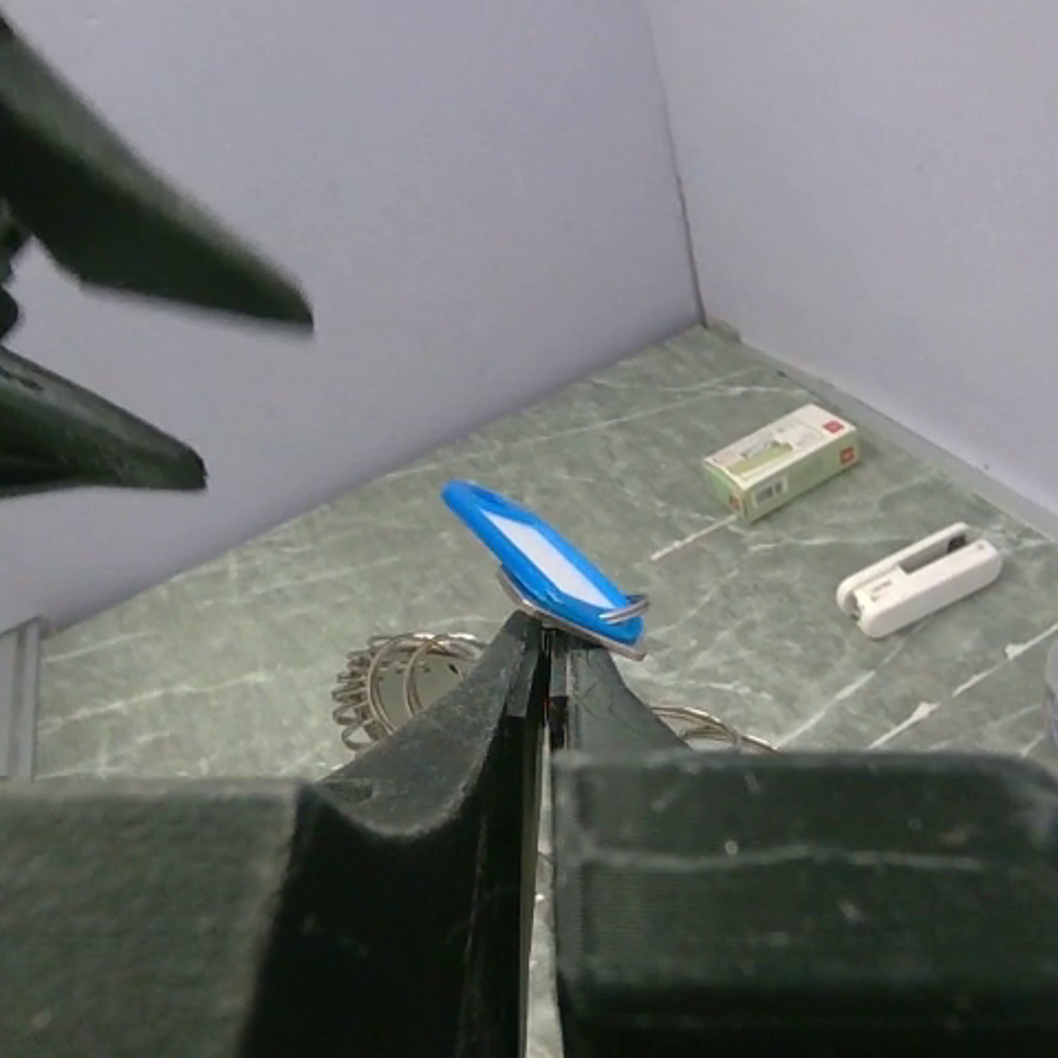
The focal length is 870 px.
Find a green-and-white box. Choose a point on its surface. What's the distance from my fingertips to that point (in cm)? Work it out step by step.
Where the fingertips would meet: pixel (571, 621), depth: about 14.9 cm
Green-and-white box: pixel (810, 446), depth: about 67.1 cm
Forward = object depth - fingertip depth = 67.1 - 14.9 = 52.2 cm
Right of the fingertips: about 17.4 cm
Down from the fingertips: about -7.6 cm
Total distance = sqrt(forward^2 + right^2 + down^2) = sqrt(52.2^2 + 17.4^2 + (-7.6)^2) = 55.5 cm
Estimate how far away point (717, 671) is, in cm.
57.3
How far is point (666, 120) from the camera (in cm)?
82.4
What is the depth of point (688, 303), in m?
0.943
